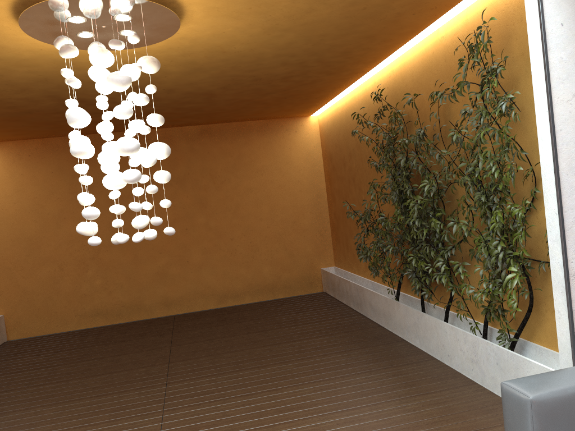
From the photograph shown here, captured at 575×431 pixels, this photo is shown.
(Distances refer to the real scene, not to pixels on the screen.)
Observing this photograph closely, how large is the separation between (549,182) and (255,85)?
3662 millimetres

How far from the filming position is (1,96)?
4973 mm

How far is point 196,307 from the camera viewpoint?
26.6ft

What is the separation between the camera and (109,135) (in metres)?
3.34

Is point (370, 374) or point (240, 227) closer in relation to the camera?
point (370, 374)

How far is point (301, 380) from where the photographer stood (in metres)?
4.49

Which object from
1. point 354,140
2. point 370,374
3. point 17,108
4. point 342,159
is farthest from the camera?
point 342,159

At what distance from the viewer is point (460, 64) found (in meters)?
3.54

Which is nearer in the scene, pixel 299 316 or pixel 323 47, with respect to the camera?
pixel 323 47

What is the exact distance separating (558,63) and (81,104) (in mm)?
4847

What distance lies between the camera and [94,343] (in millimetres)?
6709

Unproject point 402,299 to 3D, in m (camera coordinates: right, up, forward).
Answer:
(1.35, -0.99, 5.85)

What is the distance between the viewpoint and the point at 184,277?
26.5ft

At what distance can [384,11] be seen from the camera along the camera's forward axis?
383 centimetres

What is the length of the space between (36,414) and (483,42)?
4.64 meters

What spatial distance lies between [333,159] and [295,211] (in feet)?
3.73

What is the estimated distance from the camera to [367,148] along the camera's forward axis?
6.41 metres

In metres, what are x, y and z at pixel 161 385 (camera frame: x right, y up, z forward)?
(-1.20, -1.63, 4.77)

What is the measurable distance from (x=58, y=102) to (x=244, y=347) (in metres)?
3.44

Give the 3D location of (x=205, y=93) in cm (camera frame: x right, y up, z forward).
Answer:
(-97, 144, 588)

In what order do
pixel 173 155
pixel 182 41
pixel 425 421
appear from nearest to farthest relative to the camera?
1. pixel 425 421
2. pixel 182 41
3. pixel 173 155

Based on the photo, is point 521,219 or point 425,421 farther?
point 425,421

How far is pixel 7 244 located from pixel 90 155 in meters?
5.48
